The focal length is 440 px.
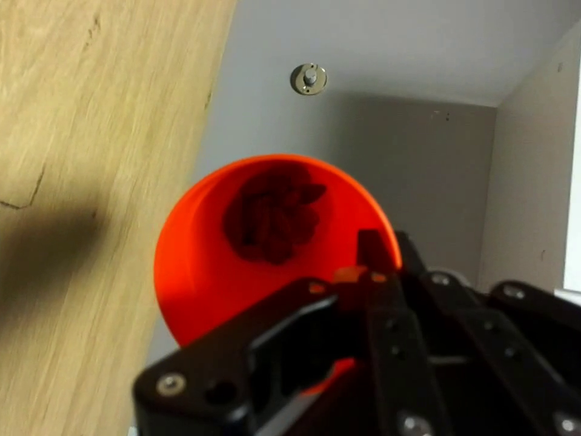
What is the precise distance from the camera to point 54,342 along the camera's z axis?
320 mm

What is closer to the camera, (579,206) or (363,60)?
(579,206)

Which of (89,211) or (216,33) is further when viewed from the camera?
(216,33)

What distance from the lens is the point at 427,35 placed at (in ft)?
2.54

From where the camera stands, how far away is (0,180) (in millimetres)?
243

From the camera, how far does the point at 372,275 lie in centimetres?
13.1

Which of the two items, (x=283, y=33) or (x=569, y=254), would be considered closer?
(x=569, y=254)

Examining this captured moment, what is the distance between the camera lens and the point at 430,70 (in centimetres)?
76.5

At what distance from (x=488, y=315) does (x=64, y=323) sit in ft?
1.02

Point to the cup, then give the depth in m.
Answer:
(200, 266), 0.197 m

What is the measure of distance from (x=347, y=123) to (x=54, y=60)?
0.56 m

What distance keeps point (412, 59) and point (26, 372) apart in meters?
0.72

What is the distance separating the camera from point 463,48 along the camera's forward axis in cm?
76.5

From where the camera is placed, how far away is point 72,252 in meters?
0.32

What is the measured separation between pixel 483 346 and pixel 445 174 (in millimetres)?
695

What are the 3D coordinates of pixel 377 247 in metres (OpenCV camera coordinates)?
(0.030, 0.010, 0.151)

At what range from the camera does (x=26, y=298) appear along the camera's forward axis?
0.927 ft

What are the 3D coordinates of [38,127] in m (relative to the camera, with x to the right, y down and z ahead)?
(-0.148, -0.053, 0.262)
